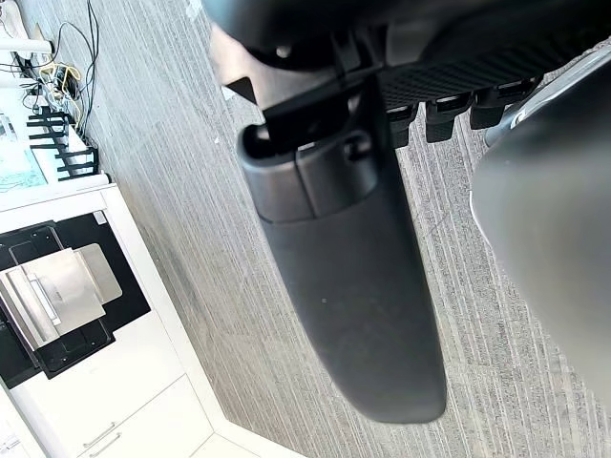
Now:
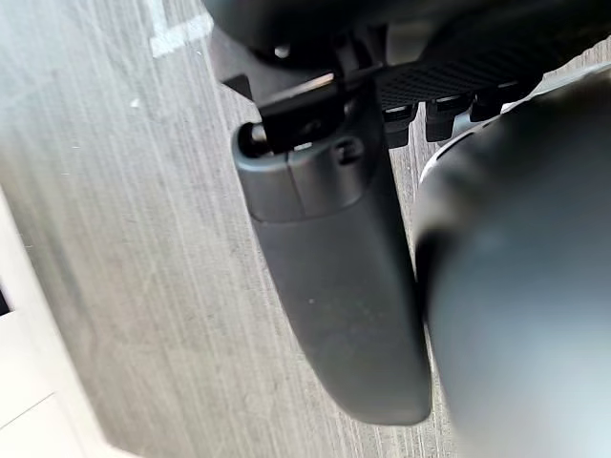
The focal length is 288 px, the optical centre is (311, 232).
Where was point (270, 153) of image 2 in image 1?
on the gripper
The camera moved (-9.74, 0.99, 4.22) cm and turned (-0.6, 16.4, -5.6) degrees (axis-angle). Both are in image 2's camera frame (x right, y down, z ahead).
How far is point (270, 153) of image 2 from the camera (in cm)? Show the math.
Same point in image 1: it moves with the camera, so can't triangulate
Depth ≈ 5.9 cm
